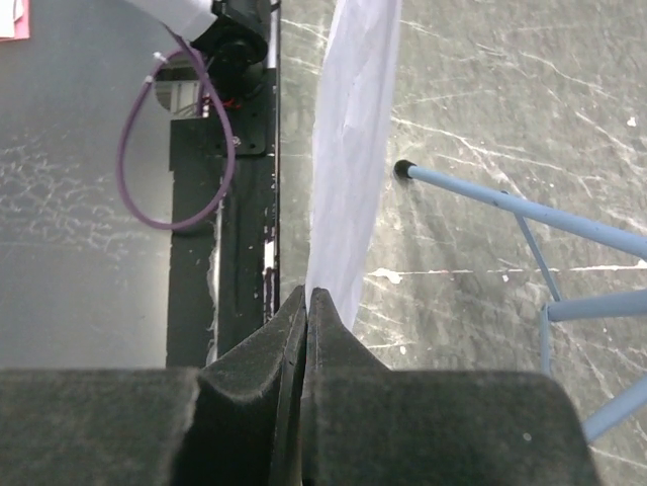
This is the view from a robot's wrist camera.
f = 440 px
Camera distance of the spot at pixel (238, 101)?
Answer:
52.4 cm.
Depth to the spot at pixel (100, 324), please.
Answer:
48.2 cm.
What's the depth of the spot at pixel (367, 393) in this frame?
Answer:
3.3 cm.
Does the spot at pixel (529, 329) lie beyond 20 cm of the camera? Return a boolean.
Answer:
True
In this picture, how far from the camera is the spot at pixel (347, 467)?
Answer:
2.9 cm.
